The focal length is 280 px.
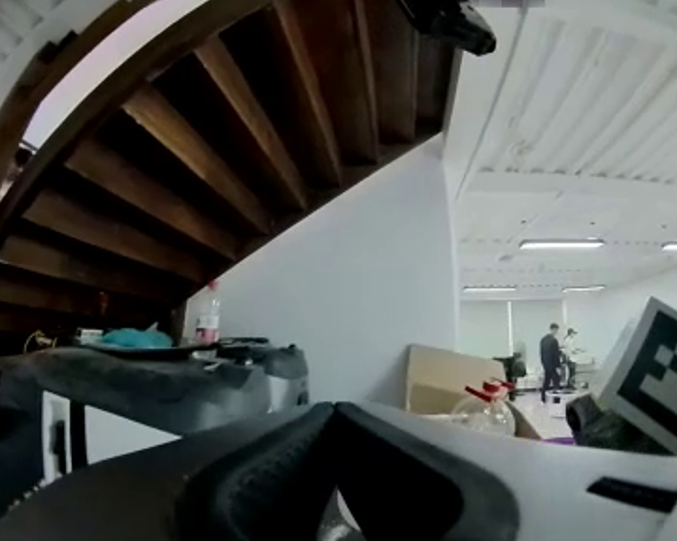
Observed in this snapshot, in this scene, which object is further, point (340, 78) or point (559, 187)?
point (559, 187)

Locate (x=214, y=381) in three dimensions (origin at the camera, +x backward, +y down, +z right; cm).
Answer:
(-51.2, 22.0, -24.3)

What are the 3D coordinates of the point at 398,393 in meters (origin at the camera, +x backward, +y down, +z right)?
(-1.510, 0.686, 0.338)

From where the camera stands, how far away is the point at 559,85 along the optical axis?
1289 mm

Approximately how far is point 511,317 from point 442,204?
448.0 centimetres

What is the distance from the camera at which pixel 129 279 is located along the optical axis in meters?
1.377

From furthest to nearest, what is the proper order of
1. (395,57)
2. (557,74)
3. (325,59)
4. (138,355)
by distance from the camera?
(557,74) → (395,57) → (325,59) → (138,355)

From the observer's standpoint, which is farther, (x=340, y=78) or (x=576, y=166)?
(x=576, y=166)

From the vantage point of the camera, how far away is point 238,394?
1.721ft

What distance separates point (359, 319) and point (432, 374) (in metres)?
0.502

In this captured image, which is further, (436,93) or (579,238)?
(579,238)

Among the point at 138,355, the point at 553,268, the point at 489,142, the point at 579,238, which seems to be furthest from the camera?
the point at 553,268

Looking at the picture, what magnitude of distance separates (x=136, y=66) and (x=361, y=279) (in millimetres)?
1424

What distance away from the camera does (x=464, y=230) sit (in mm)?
3506

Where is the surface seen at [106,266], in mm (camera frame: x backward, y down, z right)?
(-1224, -14, -1198)

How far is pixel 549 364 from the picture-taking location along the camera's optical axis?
4451 mm

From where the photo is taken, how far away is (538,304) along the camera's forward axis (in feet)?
15.463

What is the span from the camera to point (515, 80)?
1326 mm

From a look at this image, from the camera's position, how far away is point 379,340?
158.5 centimetres

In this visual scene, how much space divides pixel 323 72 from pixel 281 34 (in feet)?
1.103

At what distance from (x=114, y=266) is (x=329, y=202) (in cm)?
129.6

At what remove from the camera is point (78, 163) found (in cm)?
69.0

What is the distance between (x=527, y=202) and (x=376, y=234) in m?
2.056
